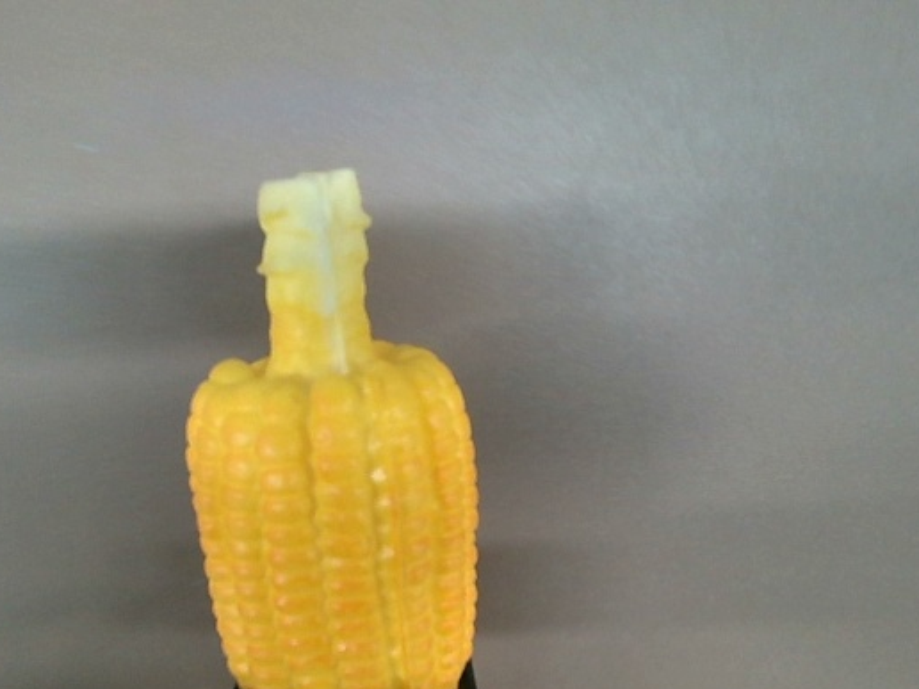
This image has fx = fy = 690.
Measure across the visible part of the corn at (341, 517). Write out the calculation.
Actual span ≈ 5.0 cm
Edges: (201, 541), (478, 495)
Span in pixels = √((478 − 201)² + (541 − 495)²) = 281 px
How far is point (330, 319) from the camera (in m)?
0.118
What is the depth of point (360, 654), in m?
0.116
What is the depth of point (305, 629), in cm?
11.5
